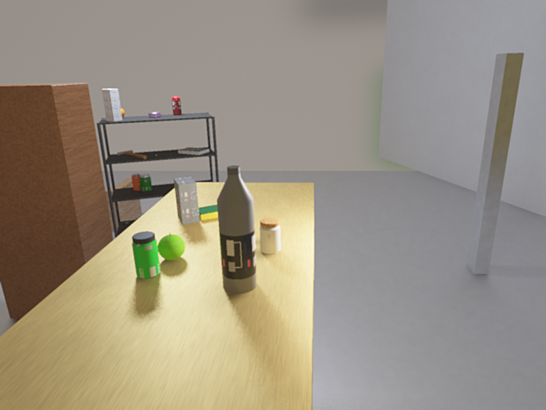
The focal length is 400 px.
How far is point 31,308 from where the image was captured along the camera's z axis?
2386 mm

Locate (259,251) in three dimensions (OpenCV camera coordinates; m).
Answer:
(-0.041, 0.141, 1.232)

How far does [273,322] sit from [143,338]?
274mm

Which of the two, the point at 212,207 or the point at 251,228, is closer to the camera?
the point at 251,228

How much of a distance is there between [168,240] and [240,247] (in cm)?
29.7

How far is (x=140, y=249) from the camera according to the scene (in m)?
1.049

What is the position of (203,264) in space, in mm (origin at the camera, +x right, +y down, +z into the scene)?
(-199, 169, 1158)

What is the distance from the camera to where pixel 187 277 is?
108.7 cm

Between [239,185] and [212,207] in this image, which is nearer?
[239,185]

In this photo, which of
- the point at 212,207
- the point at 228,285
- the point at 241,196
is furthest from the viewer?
the point at 212,207

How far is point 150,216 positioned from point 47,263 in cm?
111.9

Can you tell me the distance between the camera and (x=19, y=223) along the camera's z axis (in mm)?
2209

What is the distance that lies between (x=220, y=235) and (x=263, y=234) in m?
0.234

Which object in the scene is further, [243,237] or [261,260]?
[261,260]

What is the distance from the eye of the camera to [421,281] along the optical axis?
2.731 metres

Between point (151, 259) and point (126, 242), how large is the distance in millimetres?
295

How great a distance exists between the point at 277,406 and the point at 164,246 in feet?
2.033

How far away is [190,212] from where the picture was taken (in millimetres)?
1461

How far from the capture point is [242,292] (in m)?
0.997

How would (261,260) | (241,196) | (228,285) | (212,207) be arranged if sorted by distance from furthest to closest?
(212,207)
(261,260)
(228,285)
(241,196)

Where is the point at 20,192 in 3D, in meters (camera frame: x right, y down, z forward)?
(-1.344, -0.067, 2.148)

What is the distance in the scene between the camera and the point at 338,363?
1991 mm

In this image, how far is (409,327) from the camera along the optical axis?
224.8 cm
